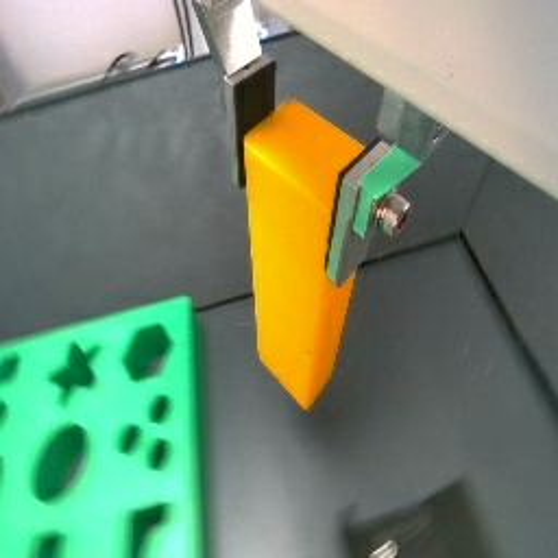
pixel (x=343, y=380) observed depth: 362 mm.
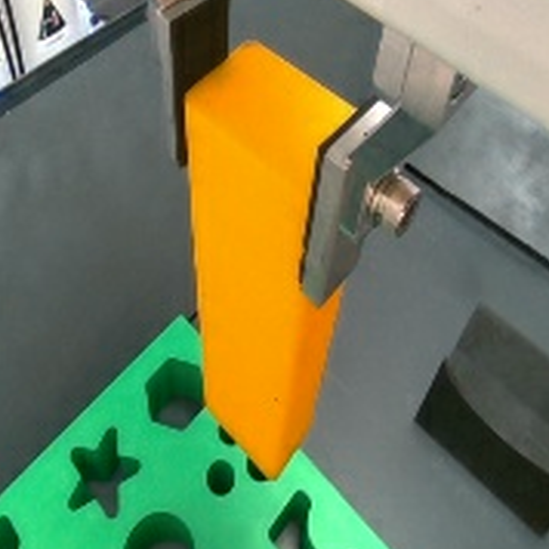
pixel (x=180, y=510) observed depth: 345 mm.
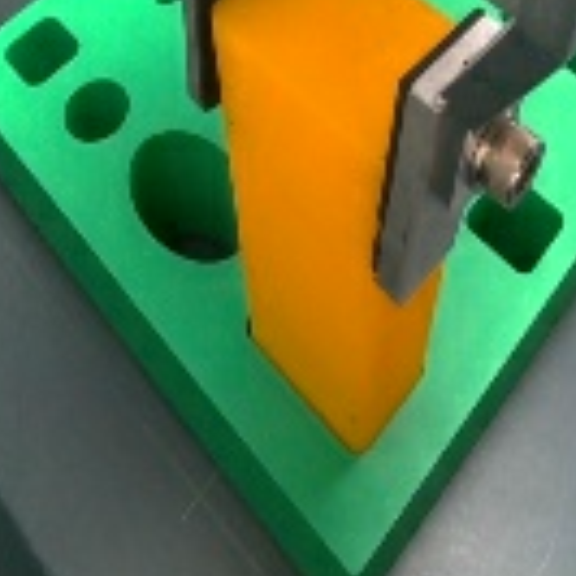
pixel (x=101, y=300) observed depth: 276 mm.
